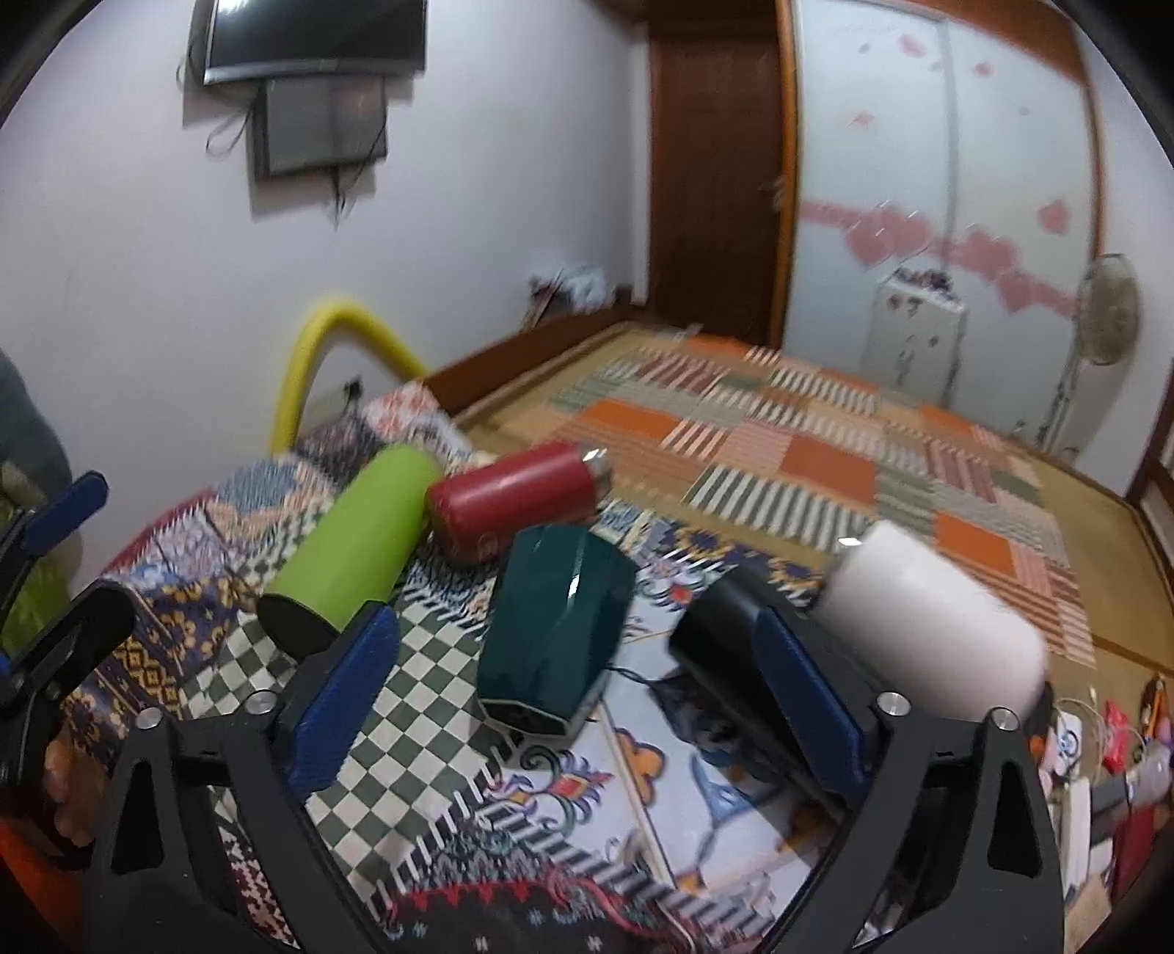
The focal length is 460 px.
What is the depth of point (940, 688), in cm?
14.0
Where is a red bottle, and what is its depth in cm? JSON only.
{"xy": [560, 481], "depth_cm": 30.2}
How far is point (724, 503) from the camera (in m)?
0.65
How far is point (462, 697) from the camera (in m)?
0.22
